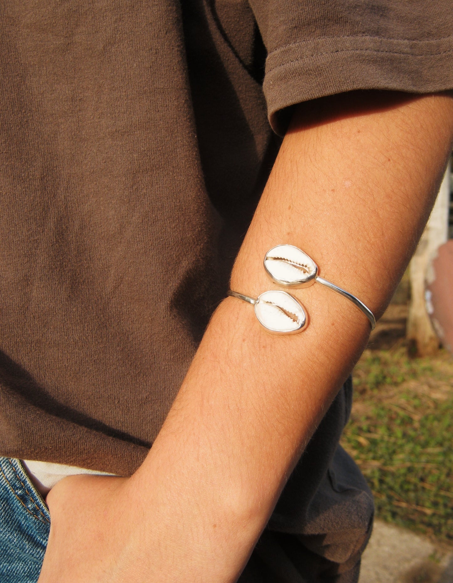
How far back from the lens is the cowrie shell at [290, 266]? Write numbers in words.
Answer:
twelve inches
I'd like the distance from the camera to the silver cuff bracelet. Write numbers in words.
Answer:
twelve inches
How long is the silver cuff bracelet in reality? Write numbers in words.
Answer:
three inches
